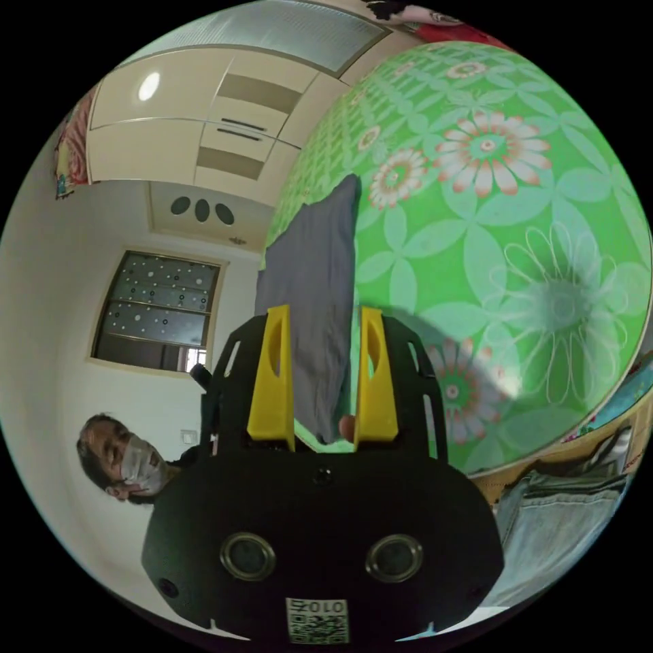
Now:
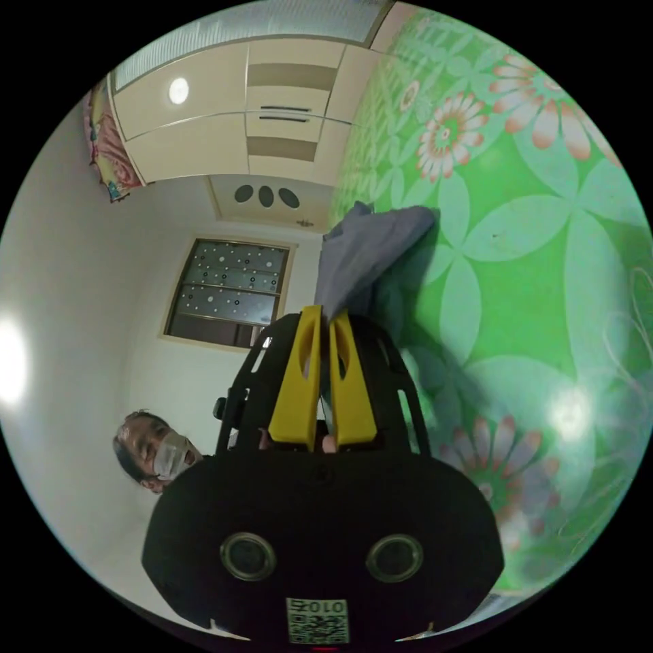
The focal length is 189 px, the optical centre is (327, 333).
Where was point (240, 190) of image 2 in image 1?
[177, 201]
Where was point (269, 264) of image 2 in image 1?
[198, 282]
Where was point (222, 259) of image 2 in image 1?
[150, 274]
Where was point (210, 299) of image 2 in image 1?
[137, 318]
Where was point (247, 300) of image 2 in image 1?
[175, 319]
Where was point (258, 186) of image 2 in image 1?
[195, 199]
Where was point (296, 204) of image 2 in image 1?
[230, 220]
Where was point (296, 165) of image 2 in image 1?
[240, 181]
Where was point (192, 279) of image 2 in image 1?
[120, 295]
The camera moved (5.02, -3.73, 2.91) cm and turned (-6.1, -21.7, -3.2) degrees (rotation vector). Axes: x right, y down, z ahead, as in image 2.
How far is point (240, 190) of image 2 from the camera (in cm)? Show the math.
Same point in image 1: (177, 201)
Lens distortion: too large to triangulate
Estimated depth ≈ 167.8 cm
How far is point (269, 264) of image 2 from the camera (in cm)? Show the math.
Same point in image 1: (198, 282)
Lens distortion: too large to triangulate
Estimated depth ≈ 234.4 cm
